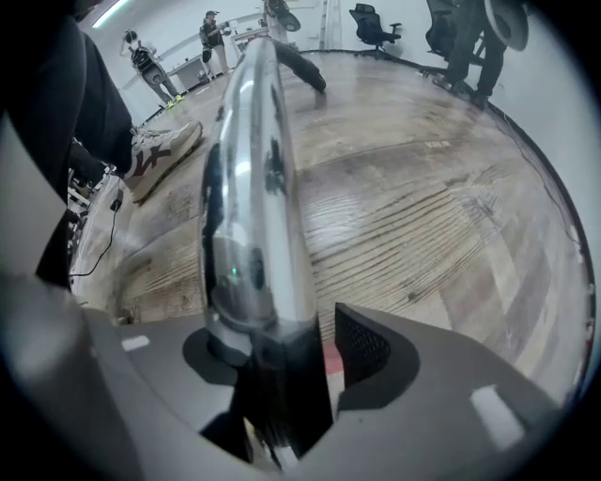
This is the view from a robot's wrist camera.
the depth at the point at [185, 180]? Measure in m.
around 0.253 m
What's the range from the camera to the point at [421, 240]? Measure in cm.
around 13.3 cm
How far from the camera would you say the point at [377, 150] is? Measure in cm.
around 19.6 cm
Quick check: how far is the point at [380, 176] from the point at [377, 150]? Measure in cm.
around 6.1 cm
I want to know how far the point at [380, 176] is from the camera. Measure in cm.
around 17.5 cm
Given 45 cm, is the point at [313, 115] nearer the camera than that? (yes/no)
yes
